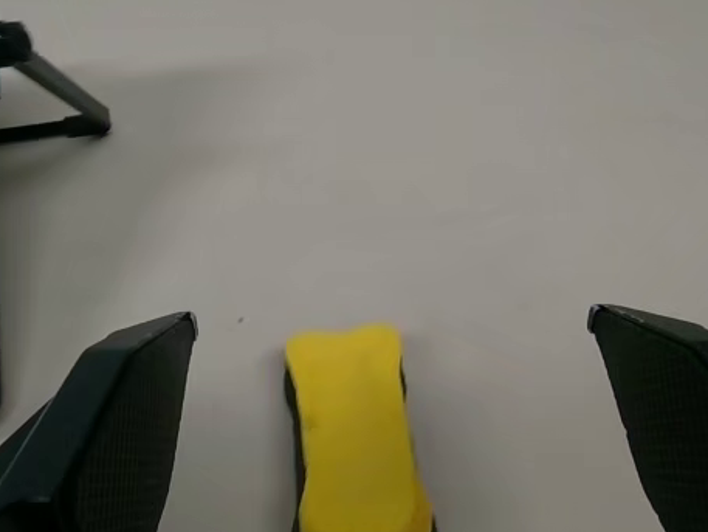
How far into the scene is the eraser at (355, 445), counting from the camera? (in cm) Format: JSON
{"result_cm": 16.9}

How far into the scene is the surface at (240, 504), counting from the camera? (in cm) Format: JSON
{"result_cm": 17.7}

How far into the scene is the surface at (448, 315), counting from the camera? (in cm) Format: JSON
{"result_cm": 22.3}

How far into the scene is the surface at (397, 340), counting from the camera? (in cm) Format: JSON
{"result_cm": 19.4}

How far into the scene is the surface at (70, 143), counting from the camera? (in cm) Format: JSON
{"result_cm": 30.4}

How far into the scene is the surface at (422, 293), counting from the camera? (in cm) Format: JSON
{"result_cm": 23.2}

